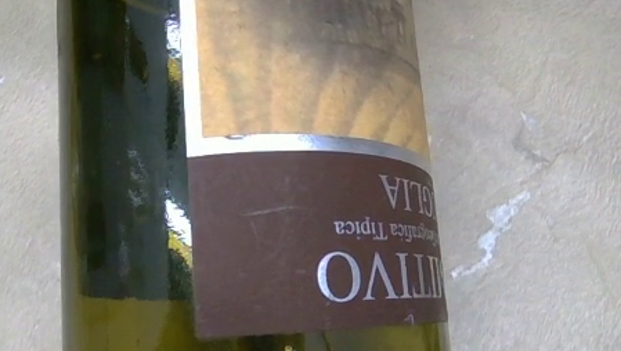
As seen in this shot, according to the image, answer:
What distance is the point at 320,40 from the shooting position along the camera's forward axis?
0.317 ft

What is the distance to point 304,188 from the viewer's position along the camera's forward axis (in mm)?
89

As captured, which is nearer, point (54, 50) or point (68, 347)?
point (68, 347)

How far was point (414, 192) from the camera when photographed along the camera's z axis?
0.103m

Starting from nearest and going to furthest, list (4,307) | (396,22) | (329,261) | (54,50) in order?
1. (329,261)
2. (396,22)
3. (4,307)
4. (54,50)

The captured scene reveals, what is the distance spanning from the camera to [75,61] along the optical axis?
10.2 cm

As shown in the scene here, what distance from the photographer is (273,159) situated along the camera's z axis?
0.290ft

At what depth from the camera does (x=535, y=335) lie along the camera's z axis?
15.5cm

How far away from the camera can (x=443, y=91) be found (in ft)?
0.569

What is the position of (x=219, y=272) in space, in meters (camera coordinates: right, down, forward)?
(-0.013, 0.014, 0.084)

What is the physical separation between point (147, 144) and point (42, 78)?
4.24 inches

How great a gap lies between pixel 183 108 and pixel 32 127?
0.347 feet

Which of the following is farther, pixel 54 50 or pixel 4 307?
pixel 54 50

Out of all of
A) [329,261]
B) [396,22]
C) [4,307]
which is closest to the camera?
[329,261]

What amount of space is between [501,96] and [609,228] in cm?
4.5

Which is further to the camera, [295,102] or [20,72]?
[20,72]

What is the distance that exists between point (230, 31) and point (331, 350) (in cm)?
5.0

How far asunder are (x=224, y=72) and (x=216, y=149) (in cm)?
1.2

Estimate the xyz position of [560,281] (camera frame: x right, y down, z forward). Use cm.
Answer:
(6.5, 2.8, 15.8)

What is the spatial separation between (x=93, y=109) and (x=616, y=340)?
137 millimetres

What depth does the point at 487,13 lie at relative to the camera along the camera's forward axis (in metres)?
0.180

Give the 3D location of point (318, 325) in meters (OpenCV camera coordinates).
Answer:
(0.001, 0.021, 0.084)

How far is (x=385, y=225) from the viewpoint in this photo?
9.4 centimetres
